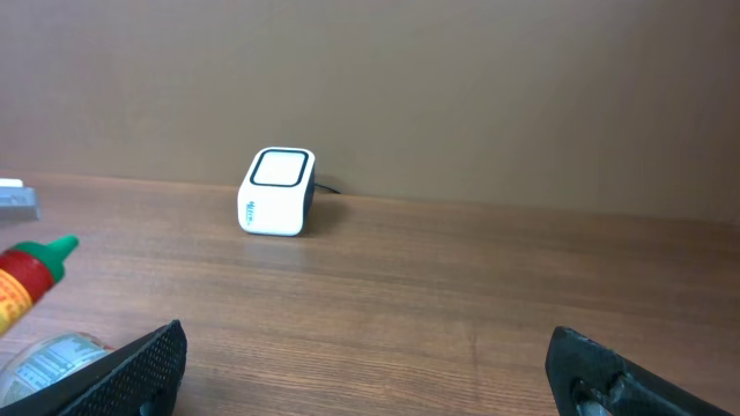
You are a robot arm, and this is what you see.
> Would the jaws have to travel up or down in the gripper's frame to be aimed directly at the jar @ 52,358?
down
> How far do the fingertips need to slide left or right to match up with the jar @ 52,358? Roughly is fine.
19 centimeters left
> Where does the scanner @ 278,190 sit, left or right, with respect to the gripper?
left
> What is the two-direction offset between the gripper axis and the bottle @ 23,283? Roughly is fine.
18 centimeters left, then 5 centimeters down
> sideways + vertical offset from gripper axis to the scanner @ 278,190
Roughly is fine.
12 centimeters left, then 12 centimeters down
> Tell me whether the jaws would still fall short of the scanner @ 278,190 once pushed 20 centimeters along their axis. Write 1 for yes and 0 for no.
1
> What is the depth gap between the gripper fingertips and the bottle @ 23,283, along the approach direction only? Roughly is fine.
9 centimeters
